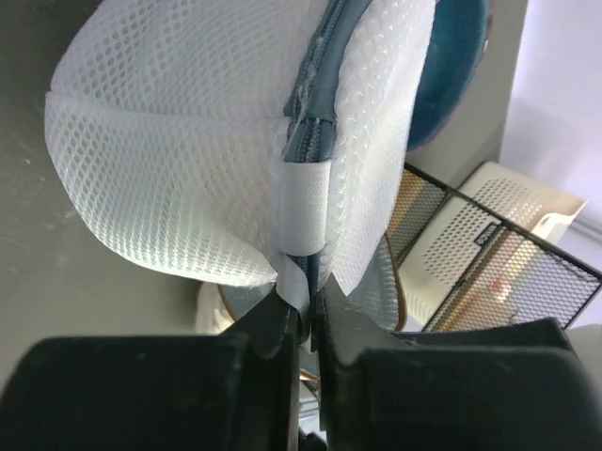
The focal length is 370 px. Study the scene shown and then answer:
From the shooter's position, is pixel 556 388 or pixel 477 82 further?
pixel 477 82

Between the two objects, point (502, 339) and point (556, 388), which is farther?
point (502, 339)

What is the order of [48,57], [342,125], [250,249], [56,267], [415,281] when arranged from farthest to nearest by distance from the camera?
[415,281] → [56,267] → [48,57] → [250,249] → [342,125]

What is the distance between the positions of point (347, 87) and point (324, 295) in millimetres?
58

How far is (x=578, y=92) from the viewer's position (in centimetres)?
60.3

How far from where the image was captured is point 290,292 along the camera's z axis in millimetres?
104

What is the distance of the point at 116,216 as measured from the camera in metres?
0.133

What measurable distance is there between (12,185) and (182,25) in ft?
0.437

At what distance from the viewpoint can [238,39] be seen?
11.3cm

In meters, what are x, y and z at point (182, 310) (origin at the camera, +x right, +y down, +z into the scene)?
(-0.113, 0.077, 0.336)

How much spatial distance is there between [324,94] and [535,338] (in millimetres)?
165

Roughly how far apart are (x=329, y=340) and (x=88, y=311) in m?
0.249

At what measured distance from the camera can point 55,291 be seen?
9.21 inches

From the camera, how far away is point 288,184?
0.101m

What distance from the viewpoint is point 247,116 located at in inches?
4.25

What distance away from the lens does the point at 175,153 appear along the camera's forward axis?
0.117 m

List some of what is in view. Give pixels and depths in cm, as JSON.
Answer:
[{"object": "grey-blue zipper", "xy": [320, 85], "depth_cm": 9.8}]

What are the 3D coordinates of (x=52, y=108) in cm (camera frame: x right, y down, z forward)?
(-8.7, -4.1, 12.5)
